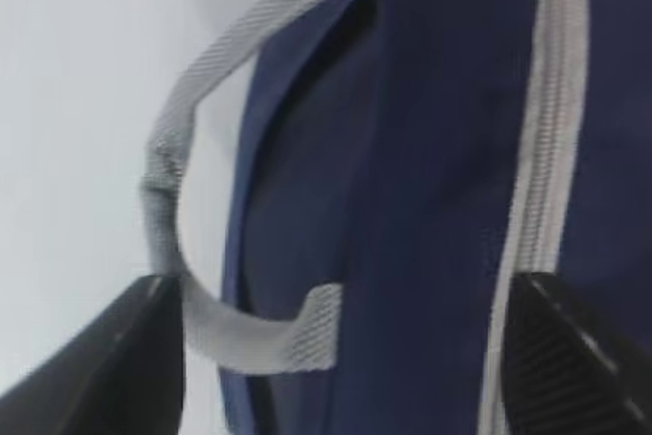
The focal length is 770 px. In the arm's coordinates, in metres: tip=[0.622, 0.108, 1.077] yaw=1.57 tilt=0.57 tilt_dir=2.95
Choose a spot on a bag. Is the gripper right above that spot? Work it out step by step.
Bag: at (607, 2)
Where the gripper would land: (311, 311)
Error right in the picture ≈ 0.082 m
Error up in the picture ≈ 0.083 m
Picture right, in the arm's axes = (cos(yaw), sin(yaw)) = (cos(1.57), sin(1.57)) = (0.001, 1.000)
Picture up, in the arm's axes = (-sin(yaw), cos(yaw)) = (-1.000, 0.001)
Move = error right × picture right + error up × picture up = 0.082 × (0.001, 1.000) + 0.083 × (-1.000, 0.001) = (-0.083, 0.082) m
New position = tip + move = (0.622, 0.108) + (-0.083, 0.082) = (0.539, 0.190) m
Distance to move = √((-0.083)² + 0.082²) = 0.117 m
Lined up (within 0.02 m)? 0.117 ≥ 0.02, so no
